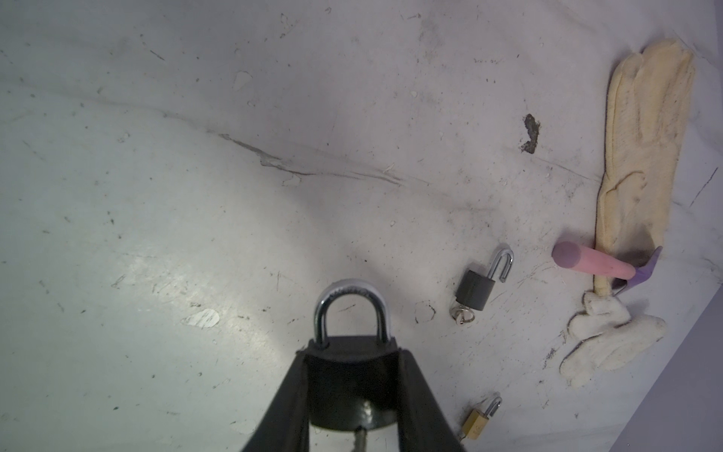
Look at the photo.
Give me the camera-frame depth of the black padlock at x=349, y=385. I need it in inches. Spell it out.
three inches

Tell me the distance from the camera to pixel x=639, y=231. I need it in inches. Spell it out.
twelve inches

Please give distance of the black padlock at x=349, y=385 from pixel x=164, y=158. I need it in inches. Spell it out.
five inches

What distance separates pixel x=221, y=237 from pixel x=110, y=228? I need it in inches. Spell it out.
two inches

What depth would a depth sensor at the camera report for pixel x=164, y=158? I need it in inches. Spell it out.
five inches

